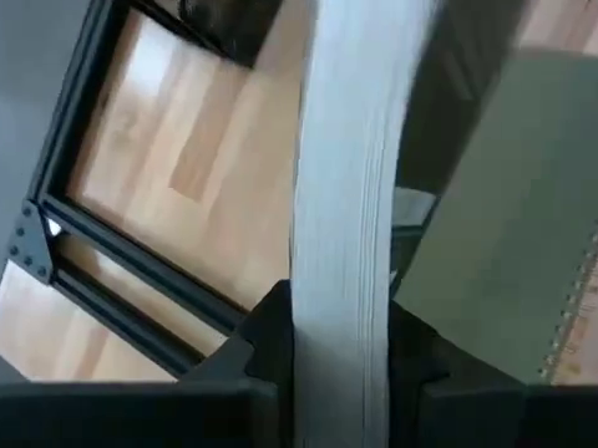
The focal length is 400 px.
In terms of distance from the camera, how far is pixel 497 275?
0.198 metres

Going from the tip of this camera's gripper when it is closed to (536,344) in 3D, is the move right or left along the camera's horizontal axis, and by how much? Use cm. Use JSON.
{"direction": "right", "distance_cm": 10.6}

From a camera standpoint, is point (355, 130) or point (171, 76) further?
point (171, 76)

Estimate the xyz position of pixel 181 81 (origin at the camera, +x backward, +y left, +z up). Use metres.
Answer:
(-0.333, 0.098, 0.119)

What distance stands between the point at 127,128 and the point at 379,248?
340 millimetres

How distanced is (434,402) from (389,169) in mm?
36

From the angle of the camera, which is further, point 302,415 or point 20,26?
point 20,26

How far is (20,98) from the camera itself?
1.566 m

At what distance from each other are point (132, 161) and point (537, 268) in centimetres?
31.5

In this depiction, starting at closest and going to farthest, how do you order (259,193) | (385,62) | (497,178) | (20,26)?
(385,62)
(497,178)
(259,193)
(20,26)

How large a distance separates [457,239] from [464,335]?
1.87 inches

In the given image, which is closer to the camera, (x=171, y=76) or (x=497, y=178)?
(x=497, y=178)

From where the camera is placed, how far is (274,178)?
311mm

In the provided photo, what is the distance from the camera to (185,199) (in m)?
0.337

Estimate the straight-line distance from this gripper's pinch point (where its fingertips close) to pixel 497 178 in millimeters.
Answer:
138

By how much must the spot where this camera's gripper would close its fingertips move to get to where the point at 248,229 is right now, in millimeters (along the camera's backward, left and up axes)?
(-210, 46, 16)

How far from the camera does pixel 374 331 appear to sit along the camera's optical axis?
71mm

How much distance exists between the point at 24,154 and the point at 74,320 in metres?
1.530

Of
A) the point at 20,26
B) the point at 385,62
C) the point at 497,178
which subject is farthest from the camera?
the point at 20,26

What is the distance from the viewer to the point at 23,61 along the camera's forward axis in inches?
61.08

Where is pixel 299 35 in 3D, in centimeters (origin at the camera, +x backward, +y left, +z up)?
(-29.9, 0.0, 13.9)

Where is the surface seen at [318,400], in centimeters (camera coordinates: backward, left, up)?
(-7.3, -0.3, -3.2)

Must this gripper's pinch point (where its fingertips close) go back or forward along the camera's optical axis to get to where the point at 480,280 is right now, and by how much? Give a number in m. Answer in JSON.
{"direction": "forward", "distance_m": 0.090}

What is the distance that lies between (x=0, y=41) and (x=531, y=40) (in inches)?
78.73

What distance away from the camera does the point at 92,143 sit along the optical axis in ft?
1.207

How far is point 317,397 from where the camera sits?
0.239ft

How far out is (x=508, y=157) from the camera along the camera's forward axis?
0.665ft
